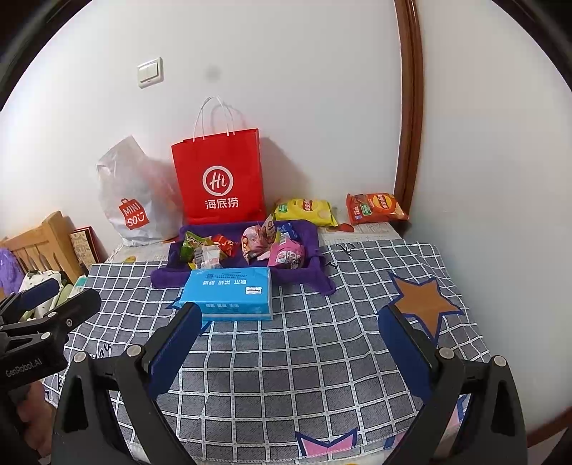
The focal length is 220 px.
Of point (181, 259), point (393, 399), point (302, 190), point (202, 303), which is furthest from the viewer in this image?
point (302, 190)

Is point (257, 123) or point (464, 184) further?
point (257, 123)

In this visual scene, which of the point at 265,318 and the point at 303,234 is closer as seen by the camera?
the point at 265,318

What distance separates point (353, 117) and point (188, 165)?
49.4 centimetres

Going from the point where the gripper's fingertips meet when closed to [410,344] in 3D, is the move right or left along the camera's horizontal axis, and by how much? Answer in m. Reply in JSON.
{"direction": "right", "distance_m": 0.048}

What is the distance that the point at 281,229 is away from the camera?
566mm

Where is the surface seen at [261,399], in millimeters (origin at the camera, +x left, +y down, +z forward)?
(40, 215, 249)

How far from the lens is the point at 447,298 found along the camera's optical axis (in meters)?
0.367

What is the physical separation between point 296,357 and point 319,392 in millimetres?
68

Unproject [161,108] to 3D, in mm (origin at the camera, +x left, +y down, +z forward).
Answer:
(392, -408, 489)

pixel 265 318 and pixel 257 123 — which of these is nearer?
pixel 265 318

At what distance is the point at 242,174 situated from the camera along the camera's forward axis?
0.535 meters

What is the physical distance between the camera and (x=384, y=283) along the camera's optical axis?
1.394 feet

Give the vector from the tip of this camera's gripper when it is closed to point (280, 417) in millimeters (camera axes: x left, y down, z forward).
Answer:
(15, 195, 97)

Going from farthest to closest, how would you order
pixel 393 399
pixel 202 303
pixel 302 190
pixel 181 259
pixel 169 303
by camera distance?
pixel 302 190 → pixel 181 259 → pixel 169 303 → pixel 202 303 → pixel 393 399

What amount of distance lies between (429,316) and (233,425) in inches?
14.63

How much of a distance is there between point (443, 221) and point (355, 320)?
0.410 m

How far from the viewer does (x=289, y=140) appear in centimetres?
60.6

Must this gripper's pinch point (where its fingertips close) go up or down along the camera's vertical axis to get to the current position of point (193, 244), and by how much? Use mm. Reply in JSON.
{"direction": "up", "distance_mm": 34}

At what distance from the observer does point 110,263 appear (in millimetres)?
469

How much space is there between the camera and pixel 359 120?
578 mm

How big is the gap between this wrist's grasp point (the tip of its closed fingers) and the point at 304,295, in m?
0.294

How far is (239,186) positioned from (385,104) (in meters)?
0.521

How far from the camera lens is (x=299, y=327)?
1.161ft

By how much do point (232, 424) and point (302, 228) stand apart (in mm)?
468

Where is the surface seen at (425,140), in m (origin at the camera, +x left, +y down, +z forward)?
(-0.418, -0.318, 0.534)

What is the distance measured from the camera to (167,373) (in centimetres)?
6.7
